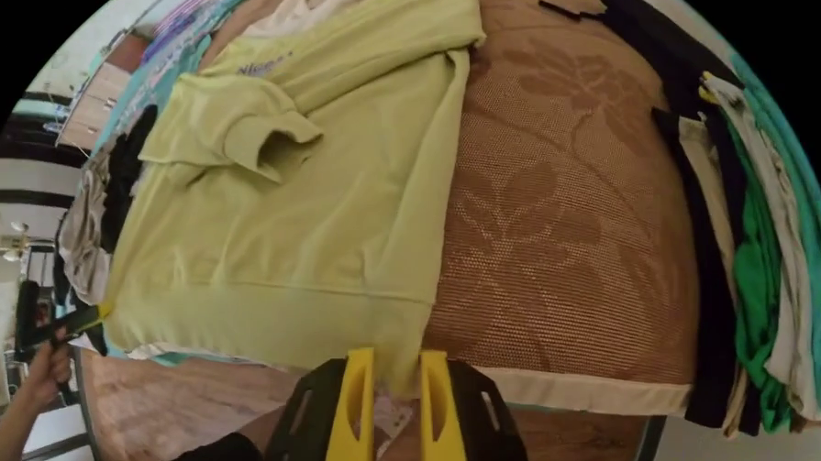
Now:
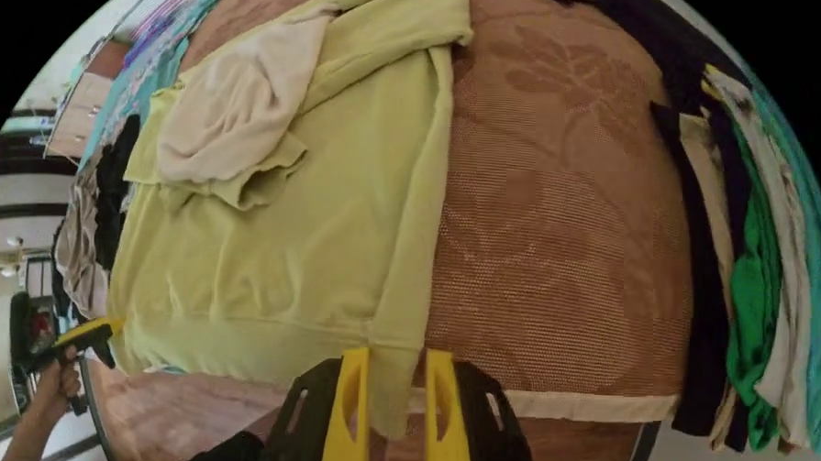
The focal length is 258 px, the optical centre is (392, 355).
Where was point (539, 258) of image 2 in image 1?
[555, 240]
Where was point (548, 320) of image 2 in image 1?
[565, 299]
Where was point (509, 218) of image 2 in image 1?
[525, 202]
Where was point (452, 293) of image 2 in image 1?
[471, 268]
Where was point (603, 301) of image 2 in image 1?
[616, 283]
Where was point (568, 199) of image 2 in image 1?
[579, 188]
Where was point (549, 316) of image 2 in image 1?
[567, 295]
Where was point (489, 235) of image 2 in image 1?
[507, 216]
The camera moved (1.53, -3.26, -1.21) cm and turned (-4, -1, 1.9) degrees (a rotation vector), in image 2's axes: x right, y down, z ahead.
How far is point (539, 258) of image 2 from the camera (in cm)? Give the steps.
In image 1: (555, 240)
Lens distortion: too large to triangulate
Depth ~ 17.2 cm
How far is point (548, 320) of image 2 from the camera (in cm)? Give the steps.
In image 1: (565, 299)
Lens distortion: too large to triangulate
Depth ~ 17.6 cm
